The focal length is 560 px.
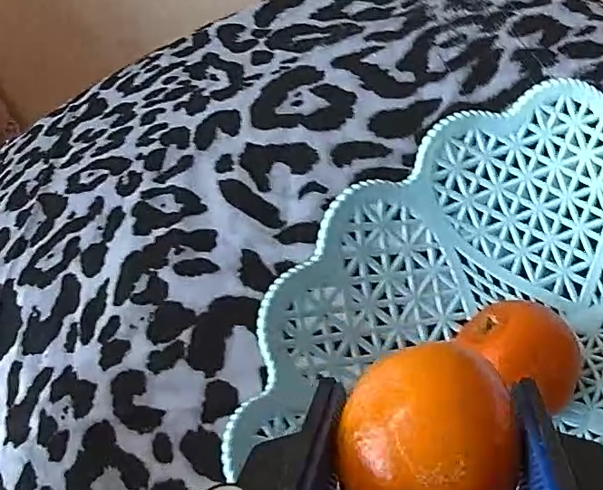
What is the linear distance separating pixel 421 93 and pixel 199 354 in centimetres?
17.4

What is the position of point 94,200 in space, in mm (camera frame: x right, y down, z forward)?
(-144, -30, 368)

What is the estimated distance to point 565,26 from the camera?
0.28 metres

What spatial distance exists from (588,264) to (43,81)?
1.33 m

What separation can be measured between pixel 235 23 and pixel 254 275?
306 mm

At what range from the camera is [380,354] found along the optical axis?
0.549ft

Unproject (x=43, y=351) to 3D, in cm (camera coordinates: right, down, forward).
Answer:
(-15.3, 6.0, 29.8)

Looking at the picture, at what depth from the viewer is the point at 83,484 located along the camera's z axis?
0.733 ft

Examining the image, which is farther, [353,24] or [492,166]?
[353,24]

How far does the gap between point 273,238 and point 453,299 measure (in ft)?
0.36

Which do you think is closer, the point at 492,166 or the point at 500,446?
the point at 500,446

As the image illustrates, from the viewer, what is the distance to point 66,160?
44.8 cm

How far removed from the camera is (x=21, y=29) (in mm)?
1122

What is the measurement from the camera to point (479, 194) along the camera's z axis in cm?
18.1

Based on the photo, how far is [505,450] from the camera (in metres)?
0.09

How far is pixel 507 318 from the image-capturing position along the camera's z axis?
0.15 metres

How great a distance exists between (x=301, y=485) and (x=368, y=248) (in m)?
0.10

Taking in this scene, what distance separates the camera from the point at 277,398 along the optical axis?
0.15 m

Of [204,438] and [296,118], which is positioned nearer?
[204,438]

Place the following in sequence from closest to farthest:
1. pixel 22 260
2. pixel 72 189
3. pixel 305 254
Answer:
pixel 305 254 < pixel 22 260 < pixel 72 189

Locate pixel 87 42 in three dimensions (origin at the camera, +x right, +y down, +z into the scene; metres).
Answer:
(-0.504, -0.450, 1.147)

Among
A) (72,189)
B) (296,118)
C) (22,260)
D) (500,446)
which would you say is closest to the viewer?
(500,446)

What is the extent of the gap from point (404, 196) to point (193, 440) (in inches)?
4.94
